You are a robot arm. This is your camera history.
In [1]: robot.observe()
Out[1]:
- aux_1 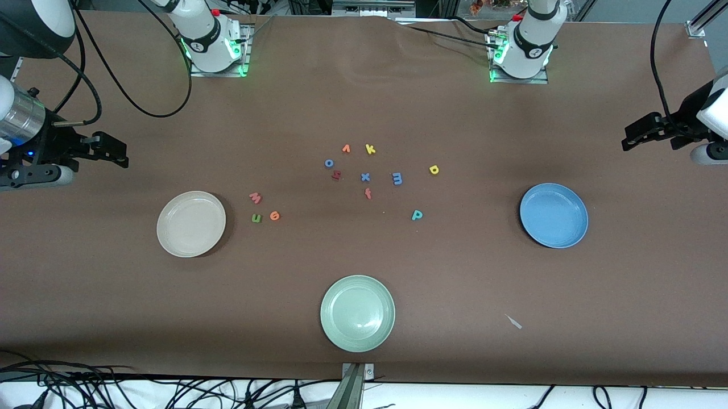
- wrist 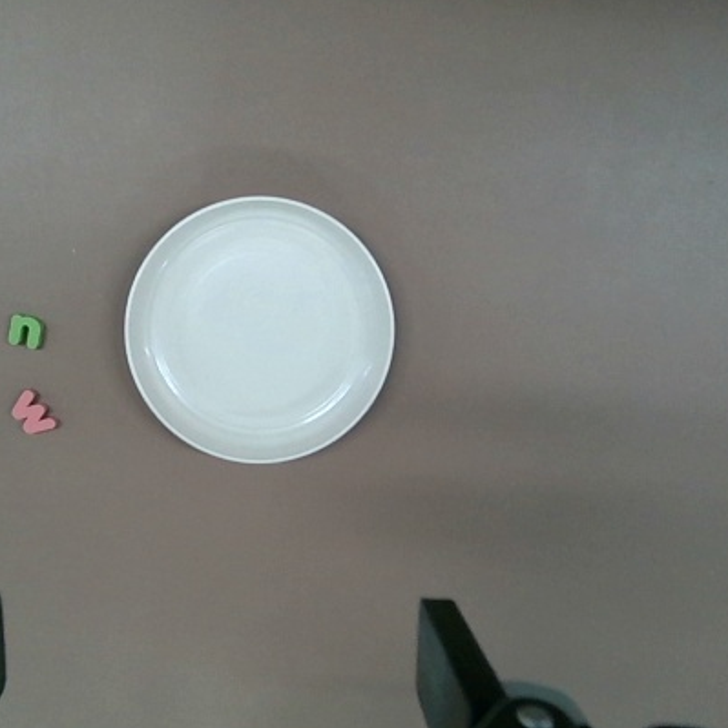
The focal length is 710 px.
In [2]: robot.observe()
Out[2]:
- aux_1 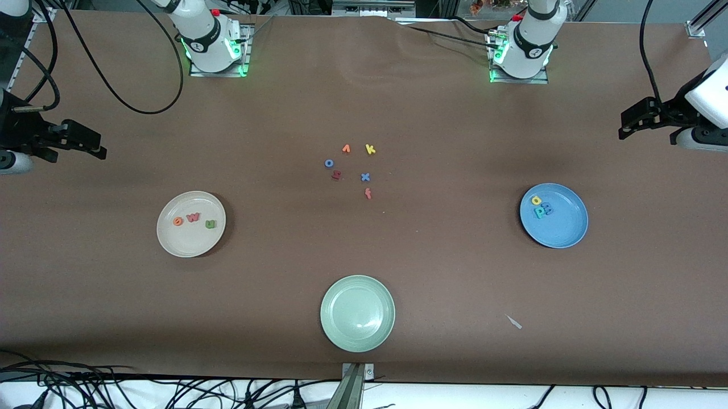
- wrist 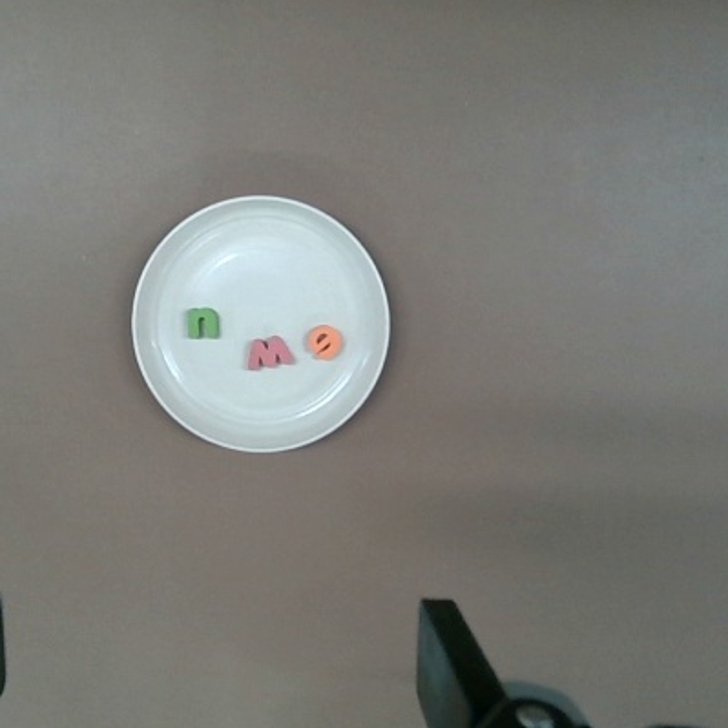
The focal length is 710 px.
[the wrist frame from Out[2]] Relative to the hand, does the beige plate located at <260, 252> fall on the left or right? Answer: right
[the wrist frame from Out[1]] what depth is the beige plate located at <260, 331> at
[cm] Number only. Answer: 53.8
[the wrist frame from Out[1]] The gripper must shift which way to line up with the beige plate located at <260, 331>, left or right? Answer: right
